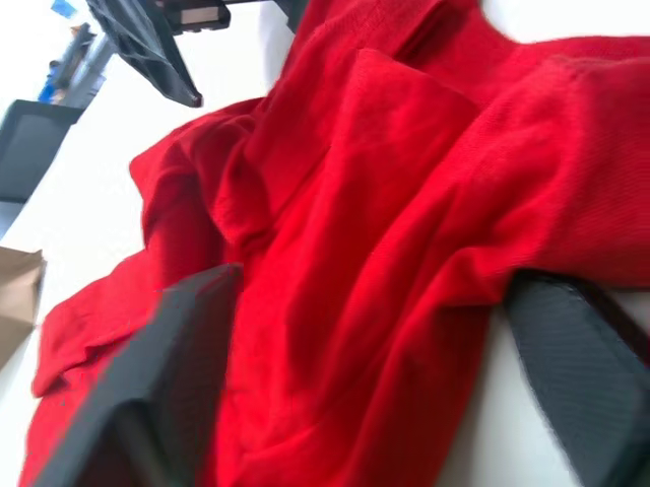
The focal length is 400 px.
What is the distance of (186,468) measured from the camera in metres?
0.066

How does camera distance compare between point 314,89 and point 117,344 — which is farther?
point 117,344

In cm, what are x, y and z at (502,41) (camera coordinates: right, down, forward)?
(5.6, -6.3, 12.4)

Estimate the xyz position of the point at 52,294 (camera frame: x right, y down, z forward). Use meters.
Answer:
(-0.288, 0.055, 0.416)

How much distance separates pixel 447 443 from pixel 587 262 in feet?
0.169

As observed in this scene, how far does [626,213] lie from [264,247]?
11.8cm

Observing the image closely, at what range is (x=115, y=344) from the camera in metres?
0.219

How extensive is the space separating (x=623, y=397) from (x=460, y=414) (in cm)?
4.3

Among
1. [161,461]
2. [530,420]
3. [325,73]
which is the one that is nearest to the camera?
[161,461]

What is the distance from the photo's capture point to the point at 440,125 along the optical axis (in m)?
0.104

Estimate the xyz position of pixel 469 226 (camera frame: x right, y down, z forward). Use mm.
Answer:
(30, -3, 84)

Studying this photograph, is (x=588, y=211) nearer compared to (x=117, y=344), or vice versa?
(x=588, y=211)

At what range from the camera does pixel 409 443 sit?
0.295 ft

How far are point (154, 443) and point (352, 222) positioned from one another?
64 millimetres

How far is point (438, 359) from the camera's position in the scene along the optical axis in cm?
9.4

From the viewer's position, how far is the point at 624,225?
6.9 centimetres

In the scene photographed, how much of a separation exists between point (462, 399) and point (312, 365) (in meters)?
0.037

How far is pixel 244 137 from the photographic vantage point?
15.4 centimetres

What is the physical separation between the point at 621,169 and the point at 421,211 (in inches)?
1.44

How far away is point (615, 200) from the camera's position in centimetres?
6.8

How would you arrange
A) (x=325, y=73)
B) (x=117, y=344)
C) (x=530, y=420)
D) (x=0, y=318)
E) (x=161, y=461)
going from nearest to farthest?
(x=161, y=461) → (x=530, y=420) → (x=325, y=73) → (x=117, y=344) → (x=0, y=318)

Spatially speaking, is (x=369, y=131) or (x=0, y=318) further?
(x=0, y=318)

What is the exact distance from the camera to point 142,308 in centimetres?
21.4
